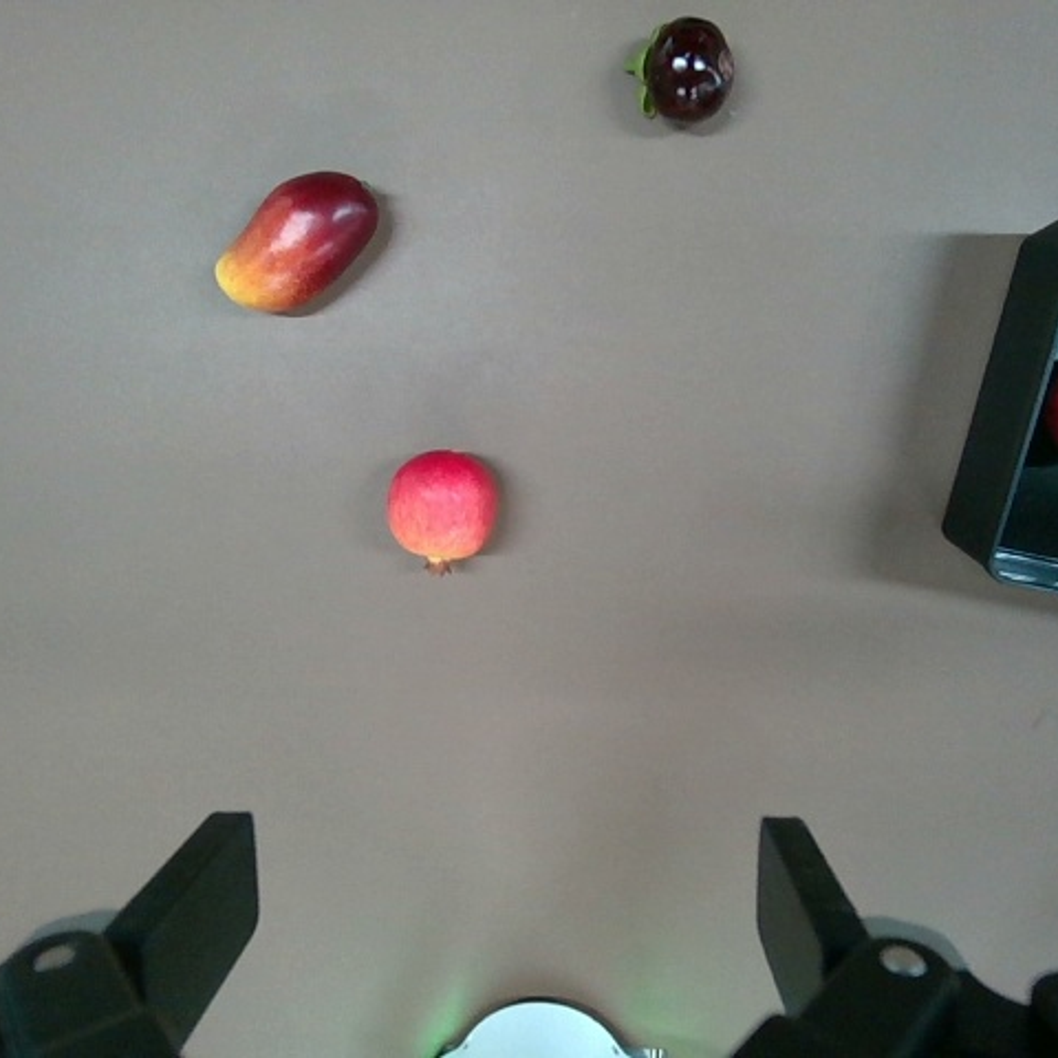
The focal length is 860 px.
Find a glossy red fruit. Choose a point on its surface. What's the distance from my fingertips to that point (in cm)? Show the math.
Where the fingertips would meet: at (506, 861), depth ≈ 16.4 cm
Glossy red fruit: at (444, 497), depth ≈ 57.7 cm
Forward = object depth - fingertip depth = 57.7 - 16.4 = 41.3 cm
Right of the fingertips ≈ -6.8 cm
Down from the fingertips ≈ -9.0 cm
Straight-line distance = √(forward² + right² + down²) = √(41.3² + (-6.8)² + (-9.0)²) = 42.8 cm
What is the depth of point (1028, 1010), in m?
0.100
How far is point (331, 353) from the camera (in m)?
0.629
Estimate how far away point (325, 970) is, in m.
0.724
